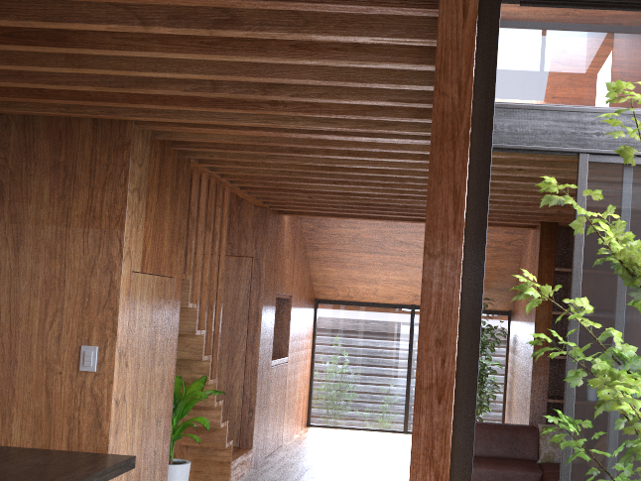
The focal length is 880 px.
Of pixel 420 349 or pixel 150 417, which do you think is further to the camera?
pixel 150 417

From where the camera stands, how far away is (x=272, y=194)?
7.04m

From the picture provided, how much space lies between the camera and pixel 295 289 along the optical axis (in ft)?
30.6

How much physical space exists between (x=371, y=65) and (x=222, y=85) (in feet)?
2.79

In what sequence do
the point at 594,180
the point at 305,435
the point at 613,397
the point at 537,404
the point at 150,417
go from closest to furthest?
the point at 613,397 < the point at 594,180 < the point at 150,417 < the point at 537,404 < the point at 305,435

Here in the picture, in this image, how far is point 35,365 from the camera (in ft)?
14.8

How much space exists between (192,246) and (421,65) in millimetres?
3010

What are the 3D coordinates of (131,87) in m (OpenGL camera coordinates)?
(-0.78, 0.64, -3.80)

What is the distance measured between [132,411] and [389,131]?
6.59ft

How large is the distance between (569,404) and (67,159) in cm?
277

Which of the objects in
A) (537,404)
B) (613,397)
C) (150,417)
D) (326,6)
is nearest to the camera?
(326,6)

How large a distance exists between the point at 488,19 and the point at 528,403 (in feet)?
18.9

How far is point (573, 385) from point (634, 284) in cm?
44

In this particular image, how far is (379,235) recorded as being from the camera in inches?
375

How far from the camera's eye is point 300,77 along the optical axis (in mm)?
3413

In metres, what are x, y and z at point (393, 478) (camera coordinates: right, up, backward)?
(0.63, -2.07, -7.54)

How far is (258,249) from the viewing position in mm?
7836

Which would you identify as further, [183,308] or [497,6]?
[183,308]

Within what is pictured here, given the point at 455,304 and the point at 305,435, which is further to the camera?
the point at 305,435

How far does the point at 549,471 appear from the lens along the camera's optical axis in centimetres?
652

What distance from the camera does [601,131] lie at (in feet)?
13.9

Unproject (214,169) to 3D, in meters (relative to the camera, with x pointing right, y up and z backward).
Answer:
(-0.70, 0.47, -5.97)

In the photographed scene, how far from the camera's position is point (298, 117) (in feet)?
14.0
